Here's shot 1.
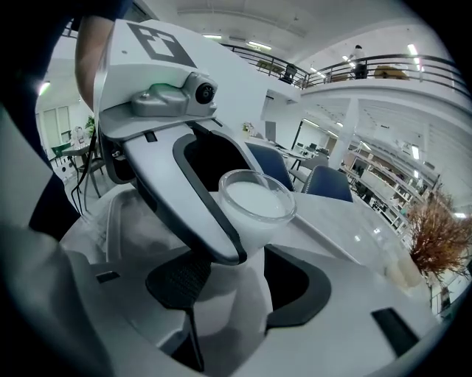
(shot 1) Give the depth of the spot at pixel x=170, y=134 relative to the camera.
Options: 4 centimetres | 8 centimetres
8 centimetres
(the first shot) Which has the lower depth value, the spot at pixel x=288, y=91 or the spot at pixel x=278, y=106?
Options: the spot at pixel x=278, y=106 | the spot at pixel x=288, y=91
the spot at pixel x=288, y=91
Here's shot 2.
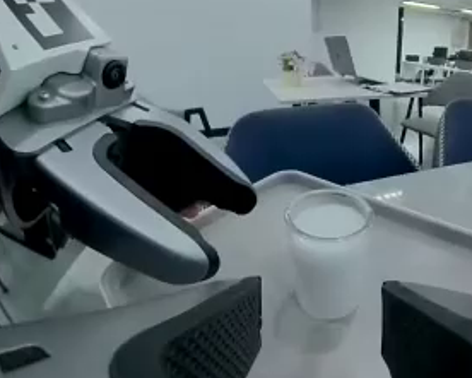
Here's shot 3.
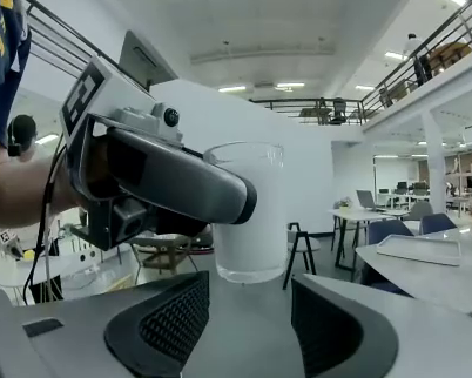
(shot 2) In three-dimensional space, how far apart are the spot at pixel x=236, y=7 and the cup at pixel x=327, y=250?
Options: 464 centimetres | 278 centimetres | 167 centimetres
278 centimetres
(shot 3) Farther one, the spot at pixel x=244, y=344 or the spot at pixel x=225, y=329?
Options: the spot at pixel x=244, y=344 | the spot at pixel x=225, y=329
the spot at pixel x=225, y=329
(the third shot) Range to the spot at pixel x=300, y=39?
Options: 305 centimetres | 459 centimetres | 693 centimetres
459 centimetres
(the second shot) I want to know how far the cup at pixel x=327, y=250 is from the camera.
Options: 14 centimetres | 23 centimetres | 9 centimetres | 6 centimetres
14 centimetres
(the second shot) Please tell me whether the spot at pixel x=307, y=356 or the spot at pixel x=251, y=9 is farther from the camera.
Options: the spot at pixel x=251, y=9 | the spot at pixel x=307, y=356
the spot at pixel x=251, y=9
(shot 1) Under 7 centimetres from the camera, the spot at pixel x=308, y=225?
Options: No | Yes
No
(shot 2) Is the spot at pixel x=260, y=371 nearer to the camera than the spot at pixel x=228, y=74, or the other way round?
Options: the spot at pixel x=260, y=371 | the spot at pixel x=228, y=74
the spot at pixel x=260, y=371
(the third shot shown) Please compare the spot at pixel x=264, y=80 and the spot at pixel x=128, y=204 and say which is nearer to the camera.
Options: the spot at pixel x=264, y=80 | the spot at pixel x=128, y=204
the spot at pixel x=128, y=204
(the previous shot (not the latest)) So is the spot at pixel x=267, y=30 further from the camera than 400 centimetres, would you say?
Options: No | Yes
No
